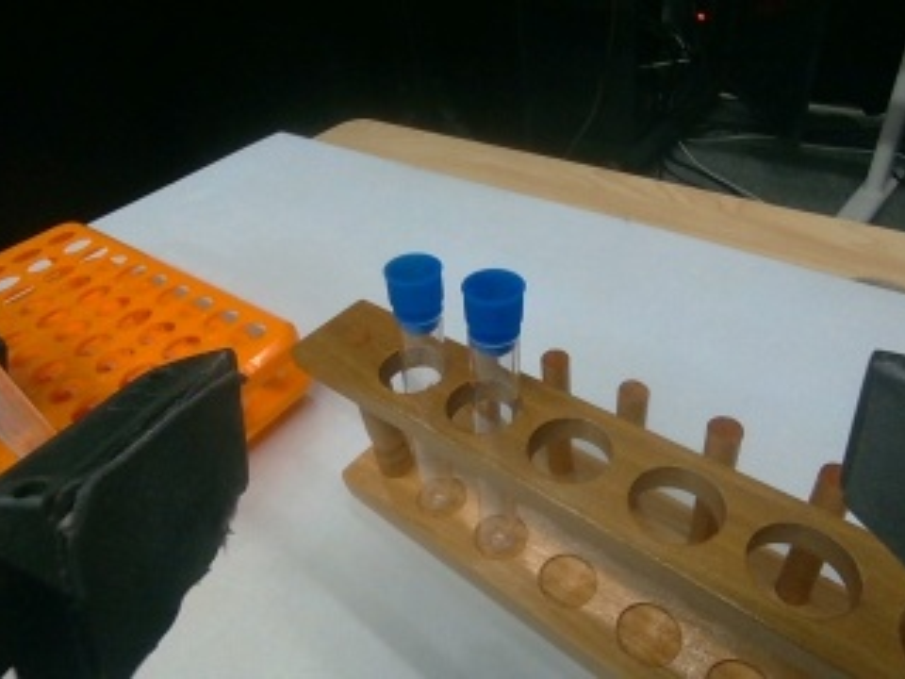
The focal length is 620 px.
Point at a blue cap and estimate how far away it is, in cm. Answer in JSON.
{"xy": [411, 270], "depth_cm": 17.0}
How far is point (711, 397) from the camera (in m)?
0.28
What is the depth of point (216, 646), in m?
0.22
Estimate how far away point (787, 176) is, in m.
1.71
